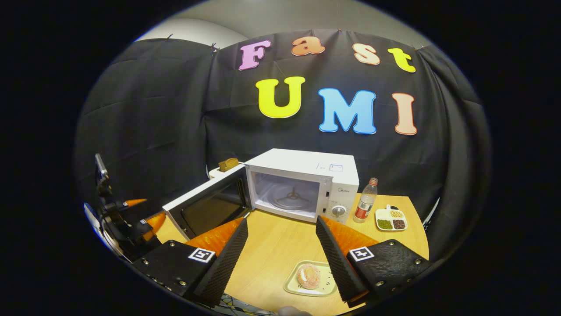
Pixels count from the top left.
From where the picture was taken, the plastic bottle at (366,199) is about 43.1 centimetres away.
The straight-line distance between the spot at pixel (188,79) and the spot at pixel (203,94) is 27.1 centimetres.
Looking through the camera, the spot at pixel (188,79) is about 76.8 centimetres away.
